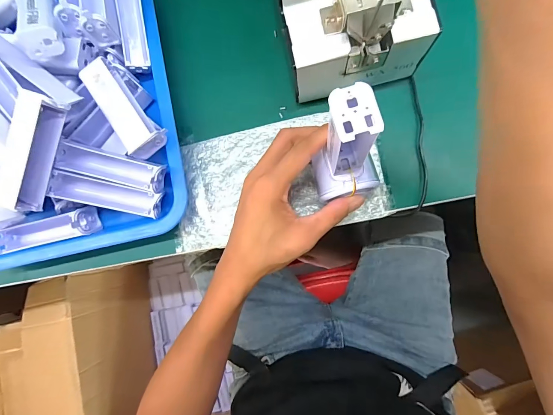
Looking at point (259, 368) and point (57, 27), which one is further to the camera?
point (259, 368)

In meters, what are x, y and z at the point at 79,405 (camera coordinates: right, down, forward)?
(-0.416, 0.417, 0.659)

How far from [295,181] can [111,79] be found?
21.0cm

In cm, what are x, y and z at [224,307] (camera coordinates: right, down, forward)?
(-5.0, 9.4, 29.5)

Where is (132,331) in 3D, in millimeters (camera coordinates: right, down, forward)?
(-413, 354, 891)

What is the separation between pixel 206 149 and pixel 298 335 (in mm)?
297

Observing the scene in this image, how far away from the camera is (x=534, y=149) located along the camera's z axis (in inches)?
6.47

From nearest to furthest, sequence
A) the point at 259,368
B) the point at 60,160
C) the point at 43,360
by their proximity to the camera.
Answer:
1. the point at 60,160
2. the point at 259,368
3. the point at 43,360

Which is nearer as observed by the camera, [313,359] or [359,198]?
[359,198]

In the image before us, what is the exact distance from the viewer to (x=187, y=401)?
0.315 metres

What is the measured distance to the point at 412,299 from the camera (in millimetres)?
483

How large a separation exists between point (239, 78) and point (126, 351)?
807 millimetres

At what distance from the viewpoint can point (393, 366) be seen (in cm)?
42.5

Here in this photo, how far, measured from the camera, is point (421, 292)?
1.586ft

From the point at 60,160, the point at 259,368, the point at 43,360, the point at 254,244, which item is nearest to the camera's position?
the point at 254,244

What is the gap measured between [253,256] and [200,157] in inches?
5.37

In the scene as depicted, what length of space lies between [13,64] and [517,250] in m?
0.455

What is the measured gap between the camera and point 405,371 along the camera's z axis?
422 millimetres

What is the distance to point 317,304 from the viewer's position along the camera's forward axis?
0.517 m

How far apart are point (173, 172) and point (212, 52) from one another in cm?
17.4

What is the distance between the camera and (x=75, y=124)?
1.088ft

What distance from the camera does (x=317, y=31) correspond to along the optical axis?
0.868 ft

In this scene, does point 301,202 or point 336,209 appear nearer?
point 336,209
